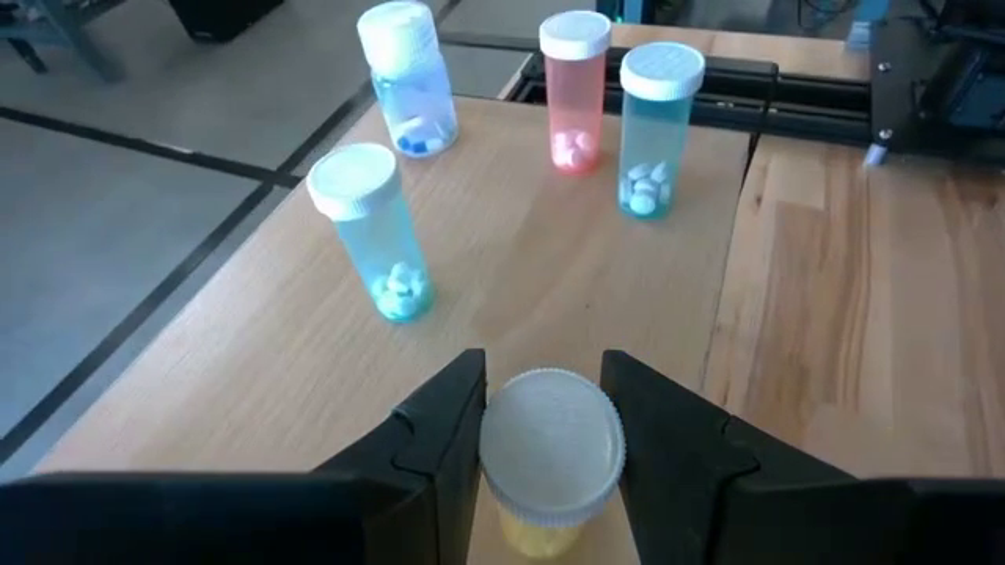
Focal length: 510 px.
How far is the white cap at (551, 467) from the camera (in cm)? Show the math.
Real span ≈ 2.6 cm
Edges: (551, 369), (551, 526)
Span in pixels = 526 − 369 = 157 px
Distance from the camera = focal length × real span / span in pixels = 510 × 2.6 / 157 = 8.4 cm
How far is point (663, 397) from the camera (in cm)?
8.1
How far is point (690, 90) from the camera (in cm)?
16.3
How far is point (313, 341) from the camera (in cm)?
18.5
